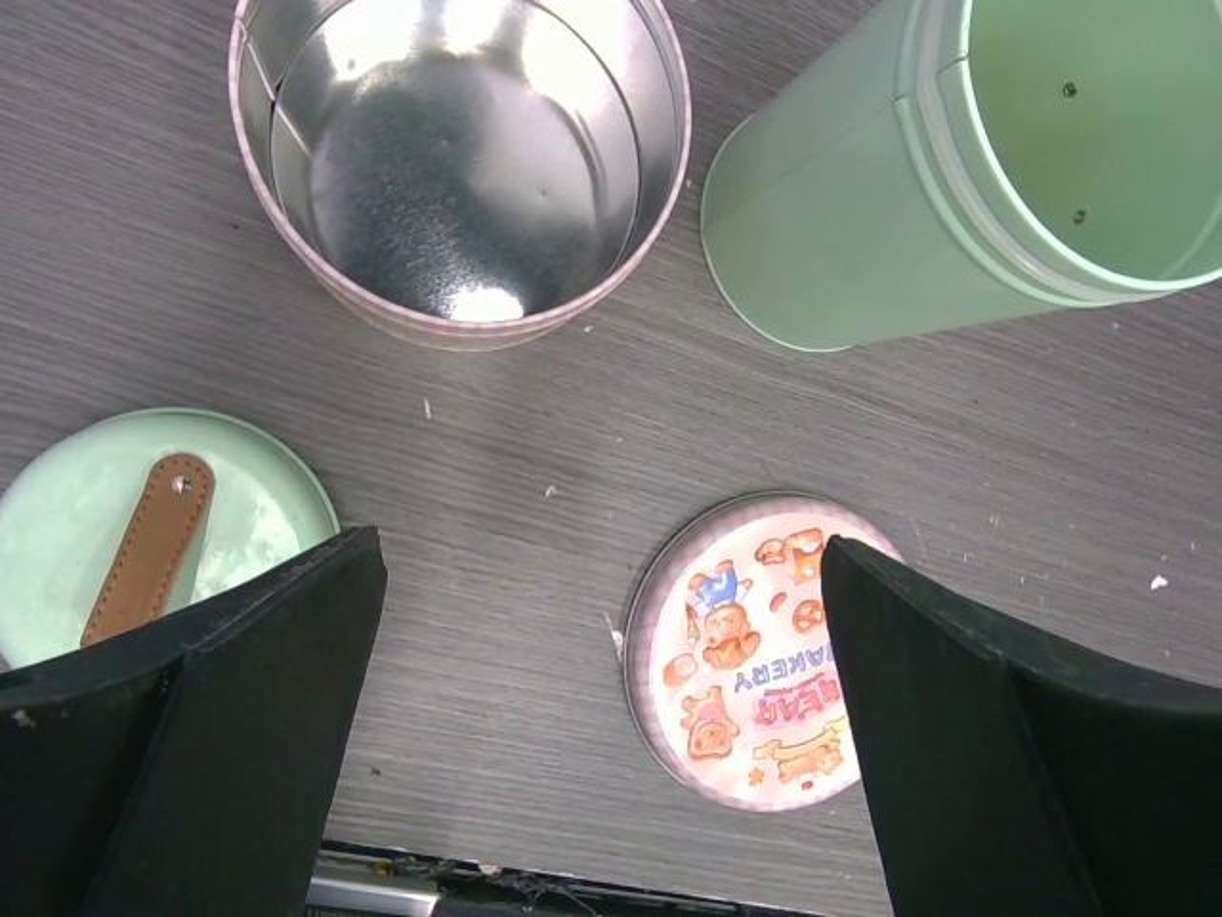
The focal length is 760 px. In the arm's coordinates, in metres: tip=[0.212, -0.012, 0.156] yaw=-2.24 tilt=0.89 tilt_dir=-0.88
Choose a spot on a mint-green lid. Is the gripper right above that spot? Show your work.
Mint-green lid: pixel (115, 526)
Where the gripper would land: (507, 497)
Gap right in the image: about -0.128 m
Gap up in the image: about -0.007 m
Image right, in the arm's axes = (cos(yaw), sin(yaw)) = (cos(-2.24), sin(-2.24)) = (-0.620, -0.784)
Image up, in the arm's axes = (-sin(yaw), cos(yaw)) = (0.784, -0.620)
Move = gap right * image right + gap up * image up = -0.128 * (-0.620, -0.784) + (-0.007) * (0.784, -0.620) = (0.074, 0.105) m
Goal = tip + move = (0.212, -0.012) + (0.074, 0.105) = (0.286, 0.093) m
Distance to move = sqrt(0.074^2 + 0.105^2) = 0.128 m
Lined up (within 0.02 m)? 0.128 >= 0.02, so no
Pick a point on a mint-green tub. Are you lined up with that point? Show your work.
Mint-green tub: pixel (955, 172)
Where the gripper would land: (507, 497)
Gap right in the image: about 0.082 m
Gap up in the image: about 0.083 m
Image right, in the arm's axes = (cos(yaw), sin(yaw)) = (cos(-2.24), sin(-2.24)) = (-0.620, -0.784)
Image up, in the arm's axes = (-sin(yaw), cos(yaw)) = (0.784, -0.620)
Move = gap right * image right + gap up * image up = 0.082 * (-0.620, -0.784) + 0.083 * (0.784, -0.620) = (0.014, -0.116) m
Goal = tip + move = (0.212, -0.012) + (0.014, -0.116) = (0.226, -0.128) m
Distance to move = sqrt(0.014^2 + (-0.116)^2) = 0.117 m
Lined up (within 0.02 m)? 0.117 >= 0.02, so no
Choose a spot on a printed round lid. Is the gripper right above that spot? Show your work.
Printed round lid: pixel (755, 652)
Where the gripper would land: (507, 497)
Gap right in the image: about 0.099 m
Gap up in the image: about -0.063 m
Image right, in the arm's axes = (cos(yaw), sin(yaw)) = (cos(-2.24), sin(-2.24)) = (-0.620, -0.784)
Image up, in the arm's axes = (-sin(yaw), cos(yaw)) = (0.784, -0.620)
Move = gap right * image right + gap up * image up = 0.099 * (-0.620, -0.784) + (-0.063) * (0.784, -0.620) = (-0.111, -0.039) m
Goal = tip + move = (0.212, -0.012) + (-0.111, -0.039) = (0.101, -0.051) m
Distance to move = sqrt((-0.111)^2 + (-0.039)^2) = 0.118 m
Lined up (within 0.02 m)? 0.118 >= 0.02, so no
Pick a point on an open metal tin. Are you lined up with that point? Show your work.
Open metal tin: pixel (461, 155)
Where the gripper would land: (507, 497)
Gap right in the image: about -0.019 m
Gap up in the image: about 0.128 m
Image right, in the arm's axes = (cos(yaw), sin(yaw)) = (cos(-2.24), sin(-2.24)) = (-0.620, -0.784)
Image up, in the arm's axes = (-sin(yaw), cos(yaw)) = (0.784, -0.620)
Move = gap right * image right + gap up * image up = -0.019 * (-0.620, -0.784) + 0.128 * (0.784, -0.620) = (0.112, -0.064) m
Goal = tip + move = (0.212, -0.012) + (0.112, -0.064) = (0.324, -0.076) m
Distance to move = sqrt(0.112^2 + (-0.064)^2) = 0.129 m
Lined up (within 0.02 m)? 0.129 >= 0.02, so no
